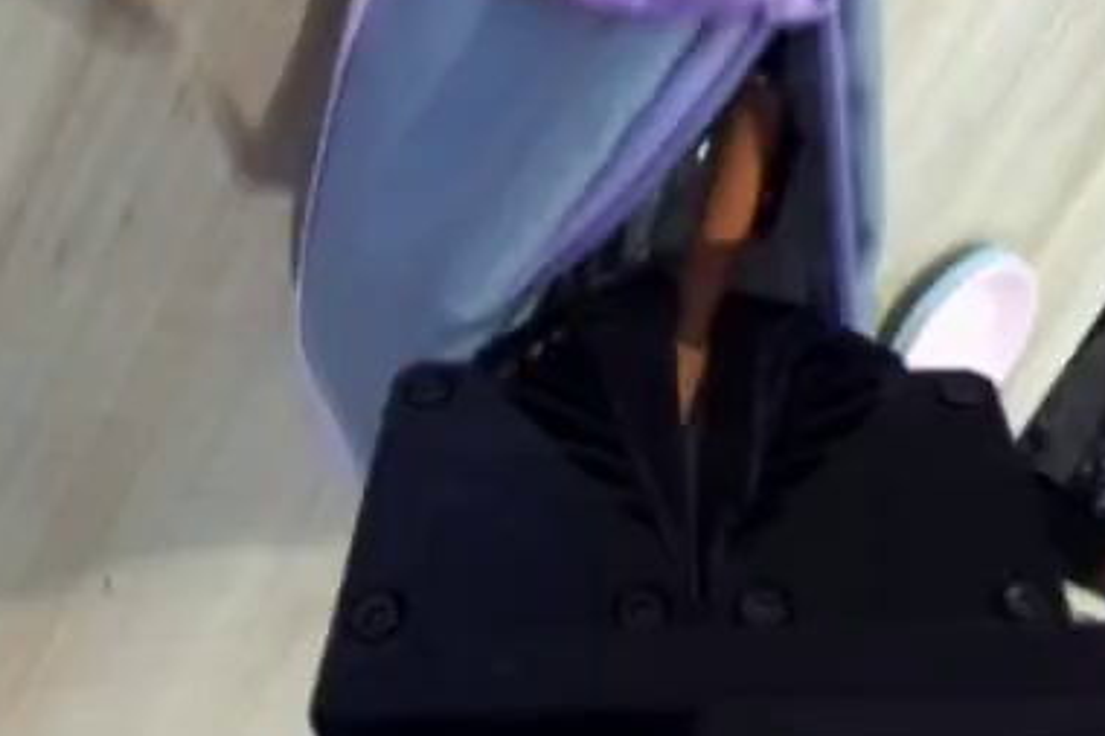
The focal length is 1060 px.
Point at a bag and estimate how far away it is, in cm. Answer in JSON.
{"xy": [591, 106], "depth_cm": 15.9}
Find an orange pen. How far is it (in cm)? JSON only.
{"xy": [731, 216], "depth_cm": 19.0}
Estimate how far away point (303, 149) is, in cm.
22.2
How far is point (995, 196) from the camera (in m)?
0.40
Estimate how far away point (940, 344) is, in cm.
41.2
